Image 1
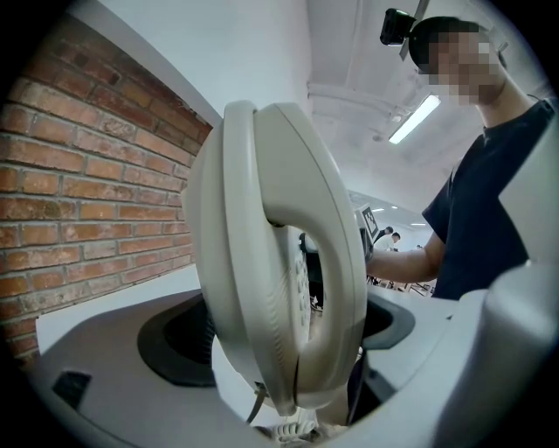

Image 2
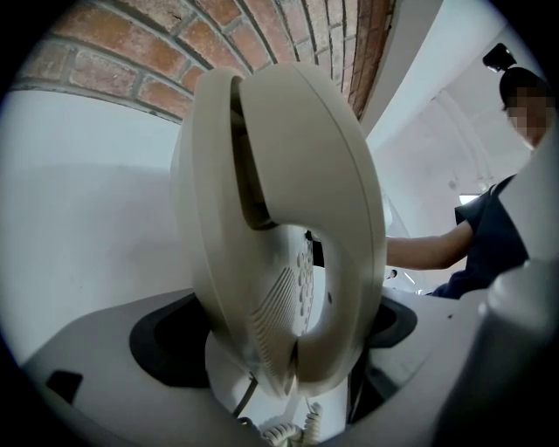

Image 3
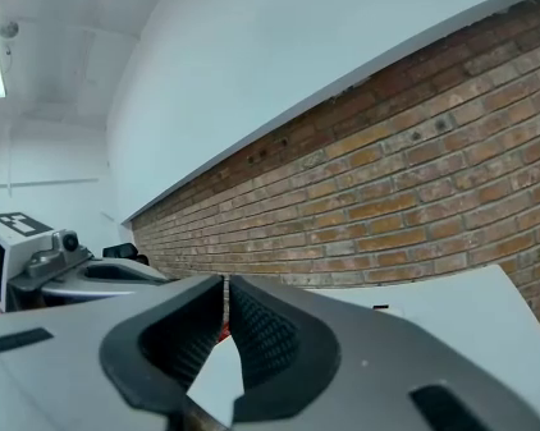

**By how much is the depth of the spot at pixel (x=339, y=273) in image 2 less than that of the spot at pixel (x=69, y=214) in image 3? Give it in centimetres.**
164.2 centimetres

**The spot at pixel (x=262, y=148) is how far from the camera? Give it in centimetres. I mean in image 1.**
5.5 centimetres

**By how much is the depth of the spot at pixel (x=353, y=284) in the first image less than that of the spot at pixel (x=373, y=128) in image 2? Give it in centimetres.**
58.9 centimetres

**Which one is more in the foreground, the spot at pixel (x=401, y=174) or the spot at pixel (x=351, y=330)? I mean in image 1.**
the spot at pixel (x=351, y=330)

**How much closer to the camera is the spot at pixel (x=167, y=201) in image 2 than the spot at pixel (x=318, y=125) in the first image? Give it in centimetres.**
215.2 centimetres

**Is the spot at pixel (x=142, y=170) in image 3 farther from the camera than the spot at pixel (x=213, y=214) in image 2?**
yep

